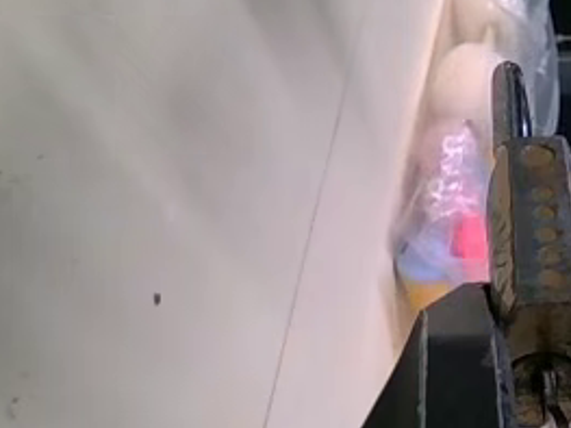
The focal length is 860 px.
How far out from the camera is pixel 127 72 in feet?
0.66

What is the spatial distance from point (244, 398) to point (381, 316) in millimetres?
161

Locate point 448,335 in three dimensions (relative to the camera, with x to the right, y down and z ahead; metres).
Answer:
(0.016, 0.012, 0.082)

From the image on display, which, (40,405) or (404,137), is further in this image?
(404,137)

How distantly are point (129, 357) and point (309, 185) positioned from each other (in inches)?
5.22

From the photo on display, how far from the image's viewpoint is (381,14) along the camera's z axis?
40.8 cm

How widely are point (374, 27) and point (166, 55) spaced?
201 millimetres

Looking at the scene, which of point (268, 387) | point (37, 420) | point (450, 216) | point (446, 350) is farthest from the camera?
point (450, 216)

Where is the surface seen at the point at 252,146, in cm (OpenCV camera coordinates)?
(-0.9, -2.0, 26.9)

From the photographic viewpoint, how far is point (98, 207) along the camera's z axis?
19.1cm

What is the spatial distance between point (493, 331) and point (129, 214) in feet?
0.44

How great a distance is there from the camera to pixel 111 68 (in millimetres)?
195

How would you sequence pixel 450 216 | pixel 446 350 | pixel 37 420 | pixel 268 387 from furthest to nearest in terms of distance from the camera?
pixel 450 216
pixel 268 387
pixel 37 420
pixel 446 350

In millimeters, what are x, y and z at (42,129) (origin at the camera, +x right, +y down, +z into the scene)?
(-46, -16, 172)

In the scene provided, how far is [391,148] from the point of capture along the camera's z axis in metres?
0.43

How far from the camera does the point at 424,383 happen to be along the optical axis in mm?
74

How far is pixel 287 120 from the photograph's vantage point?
29.7 cm

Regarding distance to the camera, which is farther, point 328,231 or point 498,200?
point 328,231

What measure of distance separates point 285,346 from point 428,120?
0.21 meters

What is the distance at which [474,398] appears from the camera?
2.77 inches

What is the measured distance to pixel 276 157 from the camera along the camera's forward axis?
28.9 centimetres

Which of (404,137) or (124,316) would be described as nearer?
(124,316)

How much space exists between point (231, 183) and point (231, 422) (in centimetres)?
7.1
